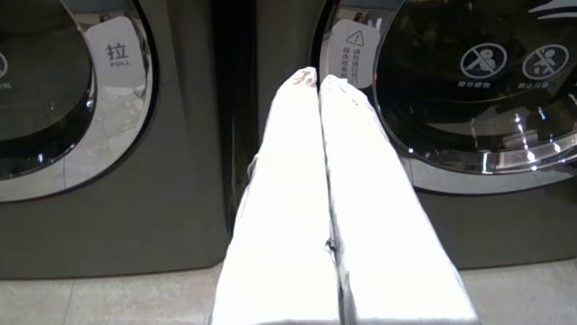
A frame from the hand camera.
> Taking depth into account, what's the distance between pixel (480, 123) and pixel (153, 236)?
A. 79.5cm B. 56.1cm
B
> how far away is pixel (480, 123) from the camera in this shot
A. 73.2cm B. 43.6cm
A
> Okay, pixel (149, 44) versus pixel (504, 292): which one's closer to the camera?
A. pixel (504, 292) B. pixel (149, 44)
B
> At what distance from the camera does pixel (499, 175) appear?
A. 172.0cm B. 79.0cm C. 36.3cm
B
> What's the z-distance of pixel (554, 2) from the camera?
A. 26.9cm B. 58.0cm
B
> Tell me the distance between pixel (554, 2) and pixel (149, 44).
A. 44.9cm B. 67.9cm
A
